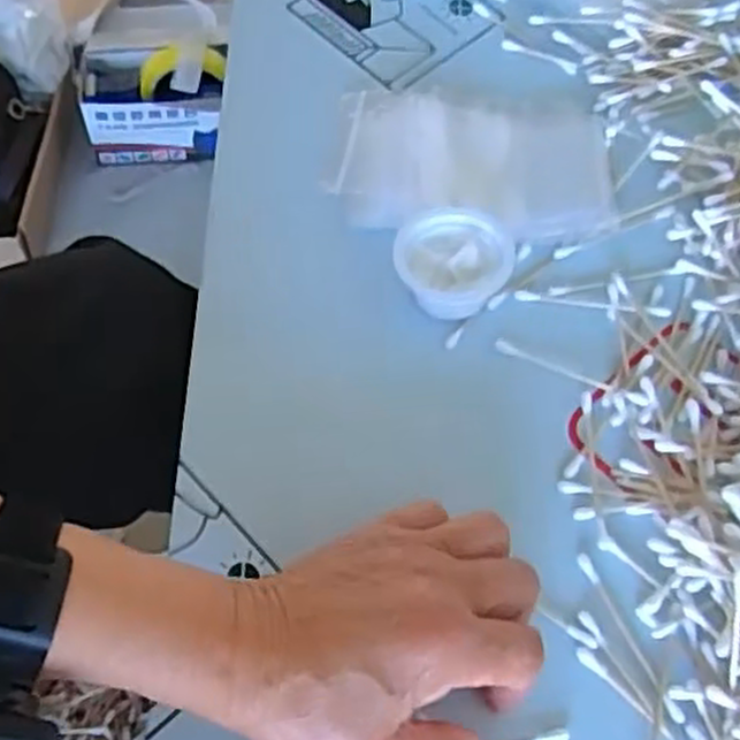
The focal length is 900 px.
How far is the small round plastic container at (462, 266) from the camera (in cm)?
43.4
